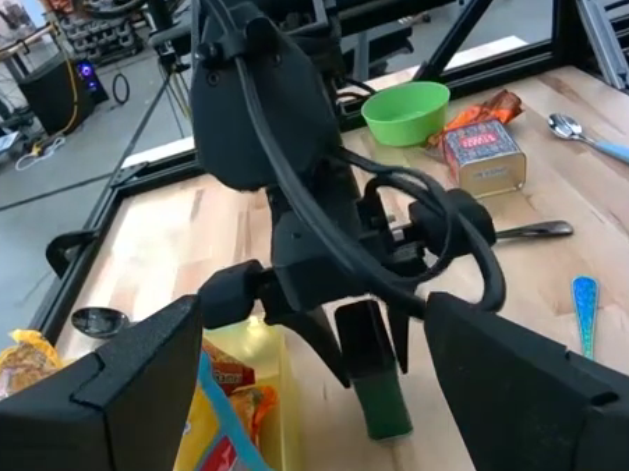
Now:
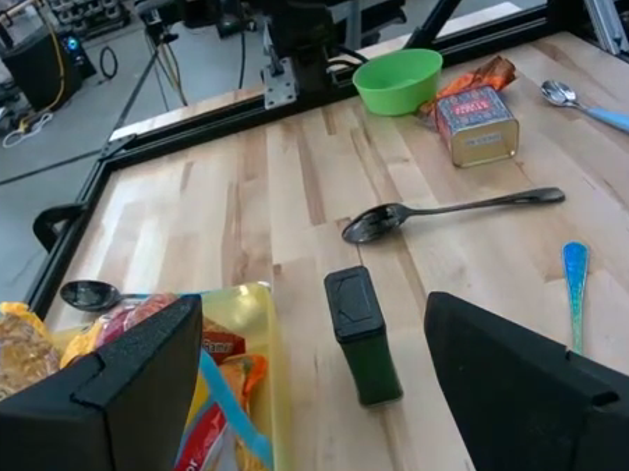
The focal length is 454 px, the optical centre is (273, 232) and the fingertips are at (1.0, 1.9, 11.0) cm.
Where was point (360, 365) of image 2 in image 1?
[369, 399]
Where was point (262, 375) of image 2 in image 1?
[272, 406]
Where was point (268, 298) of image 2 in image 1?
[277, 329]
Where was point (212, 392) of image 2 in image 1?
[222, 424]
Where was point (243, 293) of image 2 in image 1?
[252, 323]
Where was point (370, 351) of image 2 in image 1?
[379, 385]
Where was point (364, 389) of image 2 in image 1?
[373, 423]
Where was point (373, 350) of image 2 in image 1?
[382, 384]
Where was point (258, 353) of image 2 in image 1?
[267, 384]
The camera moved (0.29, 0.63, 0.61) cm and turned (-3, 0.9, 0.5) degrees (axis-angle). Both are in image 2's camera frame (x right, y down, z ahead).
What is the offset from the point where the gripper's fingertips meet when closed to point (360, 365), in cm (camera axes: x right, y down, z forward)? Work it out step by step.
Match in image 1: (369, 399)
Lens distortion: small
Corrected for the turn = (369, 399) rotated by (3, -0.9, -0.5) degrees = (361, 371)
Shift in y = 371 - 365 = 6 px, too small to triangulate
Estimated depth: about 28.5 cm
Right of the camera = (x - centre x) * depth / focal length = (360 - 273) * 28.5 / 454 = 5.5 cm
Down from the camera = (y - centre y) * depth / focal length = (365 - 232) * 28.5 / 454 = 8.3 cm
Offset = (right, down, depth) - fingertips = (5.5, 8.3, 28.5) - (1.0, 1.9, 11.0) = (4.5, 6.4, 17.5) cm
Between the fingers? no
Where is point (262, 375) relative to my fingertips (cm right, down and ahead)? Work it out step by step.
Match in image 1: (272, 406)
Lens distortion: small
Corrected for the turn = (272, 406) rotated by (3, -0.9, -0.5) degrees = (266, 379)
Shift in x = 266 - 262 = 4 px, too small to triangulate
Estimated depth: about 34.5 cm
Right of the camera = (x - centre x) * depth / focal length = (262 - 273) * 34.5 / 454 = -0.8 cm
Down from the camera = (y - centre y) * depth / focal length = (375 - 232) * 34.5 / 454 = 10.9 cm
Offset = (right, down, depth) - fingertips = (-0.8, 10.9, 34.5) - (1.0, 1.9, 11.0) = (-1.8, 9.0, 23.5) cm
Between the fingers? no
